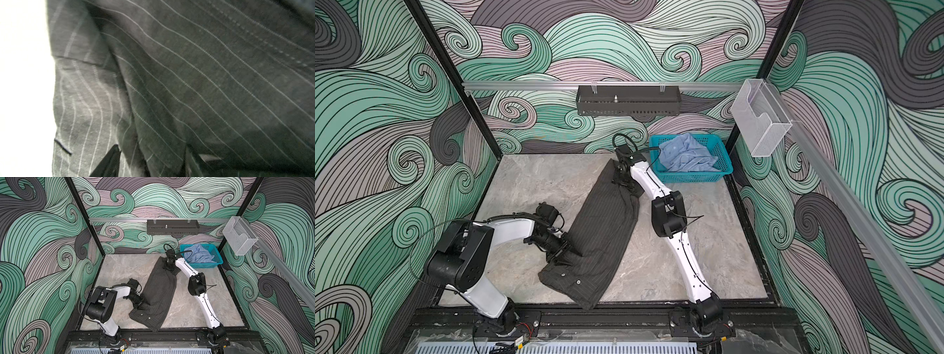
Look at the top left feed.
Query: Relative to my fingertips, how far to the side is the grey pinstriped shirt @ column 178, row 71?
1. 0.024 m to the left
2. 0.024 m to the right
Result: 2
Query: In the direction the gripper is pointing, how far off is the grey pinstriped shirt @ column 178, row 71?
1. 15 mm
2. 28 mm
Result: 2
